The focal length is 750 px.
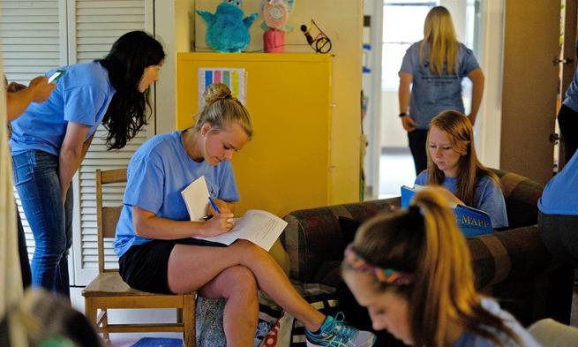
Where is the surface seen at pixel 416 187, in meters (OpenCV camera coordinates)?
(0.47, 0.05, 2.77)

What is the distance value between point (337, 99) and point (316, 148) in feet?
1.68

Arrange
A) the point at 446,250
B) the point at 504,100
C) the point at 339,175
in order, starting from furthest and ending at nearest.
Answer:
1. the point at 504,100
2. the point at 339,175
3. the point at 446,250

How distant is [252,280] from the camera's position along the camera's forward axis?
2.49 m

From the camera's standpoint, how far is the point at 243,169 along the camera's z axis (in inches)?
140

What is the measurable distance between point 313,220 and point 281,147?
2.32 ft

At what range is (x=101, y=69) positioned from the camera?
2.73 metres

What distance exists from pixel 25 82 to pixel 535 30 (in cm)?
304

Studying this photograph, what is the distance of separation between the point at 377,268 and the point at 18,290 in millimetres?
792

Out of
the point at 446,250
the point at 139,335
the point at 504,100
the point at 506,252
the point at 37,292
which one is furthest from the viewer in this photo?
the point at 504,100

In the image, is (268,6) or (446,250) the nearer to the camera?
(446,250)

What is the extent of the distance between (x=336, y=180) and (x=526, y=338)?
8.74 ft

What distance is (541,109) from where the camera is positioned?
184 inches

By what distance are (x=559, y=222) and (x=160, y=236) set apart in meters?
1.25

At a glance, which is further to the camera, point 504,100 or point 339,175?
point 504,100

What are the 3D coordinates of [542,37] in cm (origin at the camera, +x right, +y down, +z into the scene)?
(157, -84, 463)

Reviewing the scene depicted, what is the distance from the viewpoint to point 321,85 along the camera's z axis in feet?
11.6

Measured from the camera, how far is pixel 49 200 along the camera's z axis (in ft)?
8.91

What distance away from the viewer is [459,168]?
2838 mm

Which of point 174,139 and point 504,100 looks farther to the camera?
point 504,100

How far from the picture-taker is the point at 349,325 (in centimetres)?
261

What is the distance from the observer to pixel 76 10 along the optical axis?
336cm

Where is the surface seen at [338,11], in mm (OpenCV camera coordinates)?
(255, -832, 3842)
